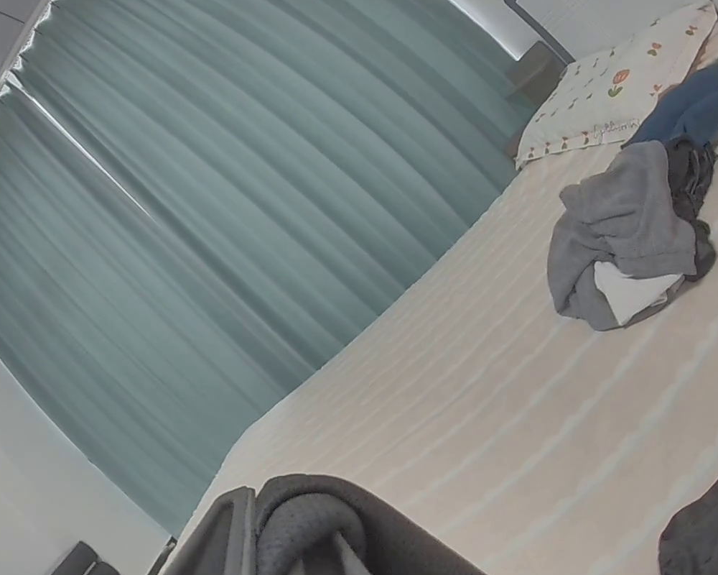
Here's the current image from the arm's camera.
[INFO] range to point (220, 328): 1737 mm
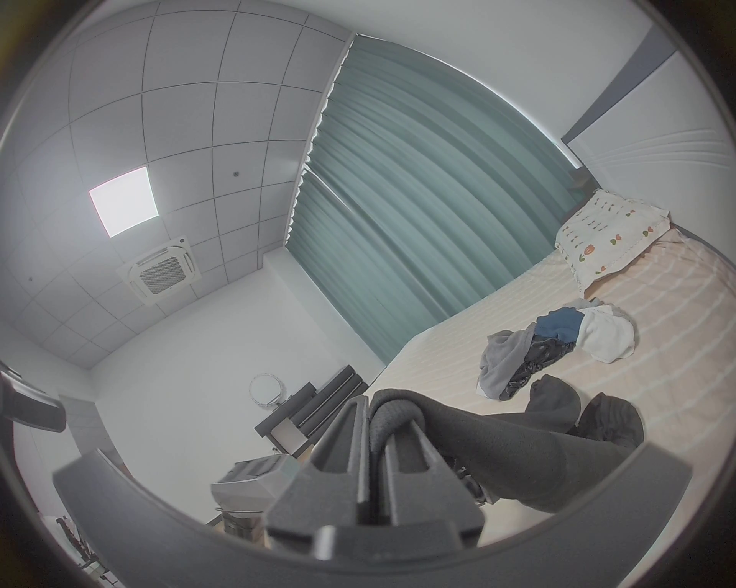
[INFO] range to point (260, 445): 2220 mm
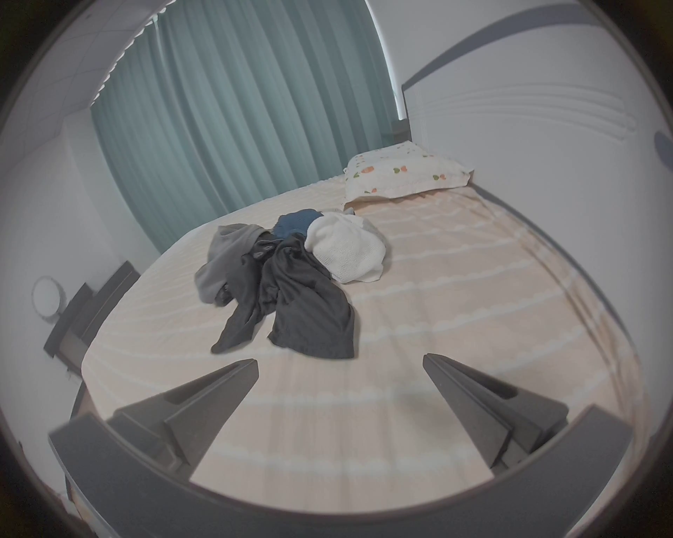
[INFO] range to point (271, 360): 251 mm
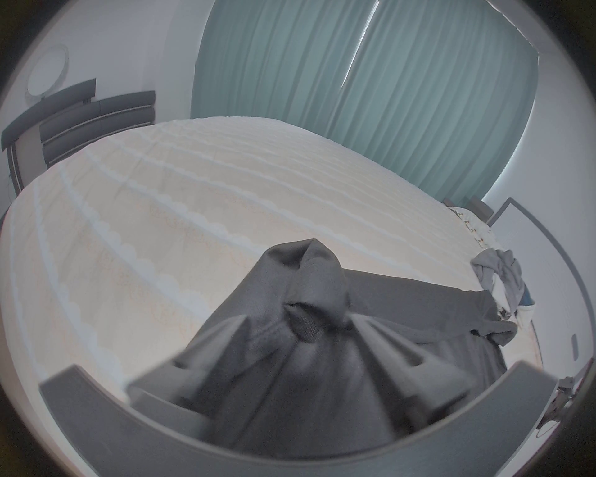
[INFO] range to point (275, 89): 1112 mm
